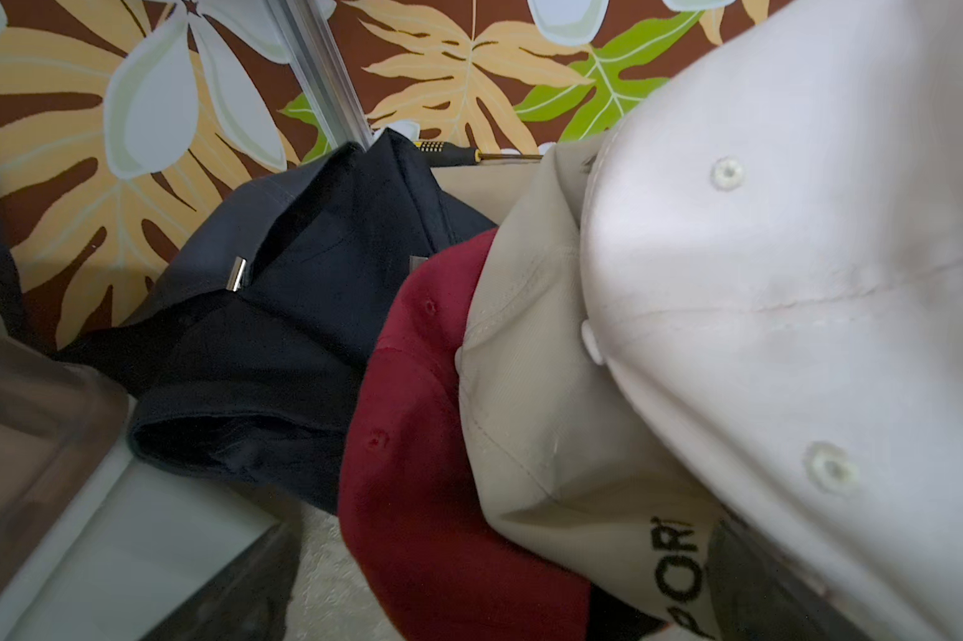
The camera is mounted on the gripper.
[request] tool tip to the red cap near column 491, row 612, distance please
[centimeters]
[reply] ~1.9 cm
